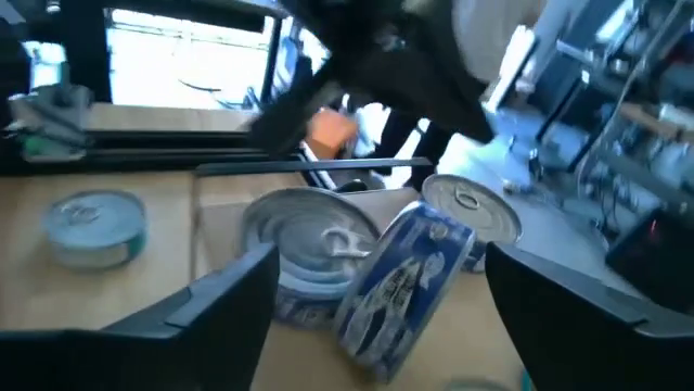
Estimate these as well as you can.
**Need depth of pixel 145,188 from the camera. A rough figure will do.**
44 centimeters or so.

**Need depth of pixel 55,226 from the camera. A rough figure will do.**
32 centimeters or so.

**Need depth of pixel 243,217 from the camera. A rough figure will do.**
20 centimeters or so.

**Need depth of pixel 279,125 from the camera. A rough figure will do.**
17 centimeters or so.

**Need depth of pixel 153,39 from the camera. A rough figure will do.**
280 centimeters or so.

